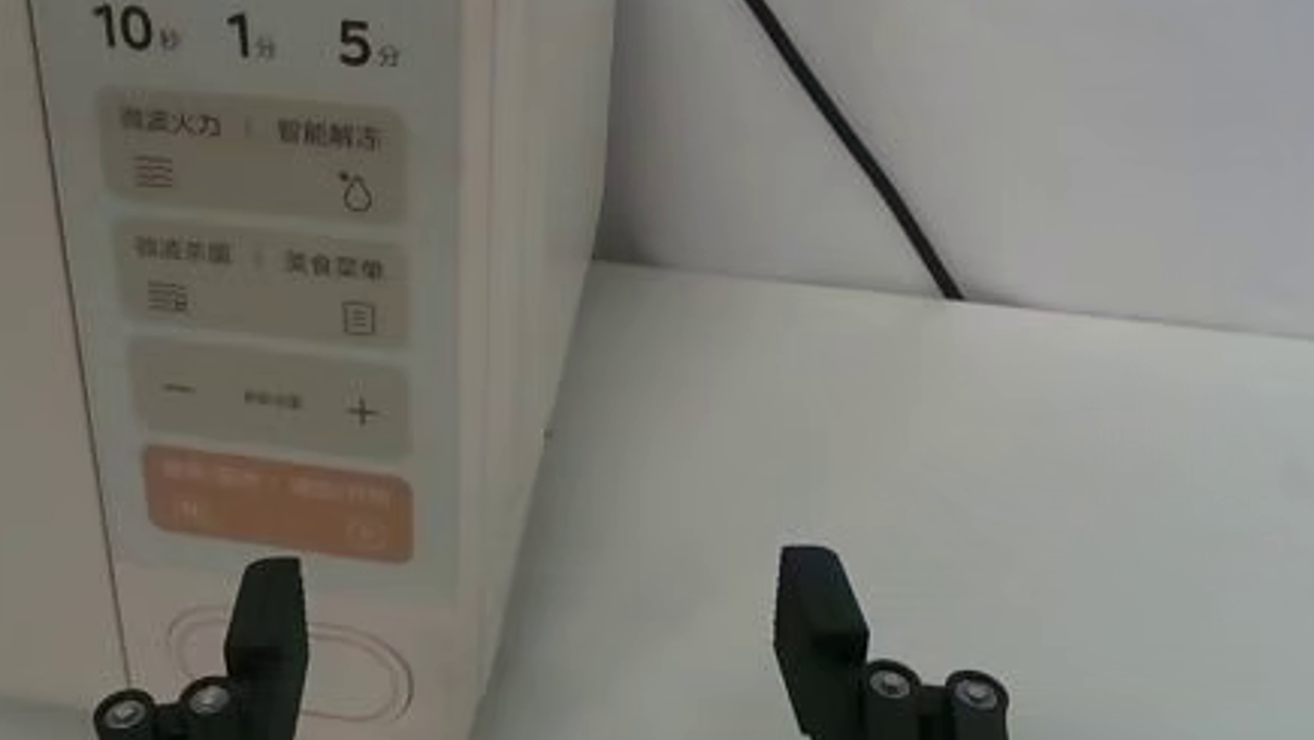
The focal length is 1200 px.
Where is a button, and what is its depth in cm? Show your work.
Position in the image: (228, 496)
Edges: (145, 486), (411, 523)
Apparent size = sqrt((411 - 145)^2 + (523 - 486)^2) = 269 px
Physical size: about 5.9 cm
Distance = focal length * physical size / apparent size = 1200 * 5.9 / 269 = 26.3 cm
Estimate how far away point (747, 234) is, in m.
0.531
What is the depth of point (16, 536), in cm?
27.0
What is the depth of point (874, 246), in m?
0.519
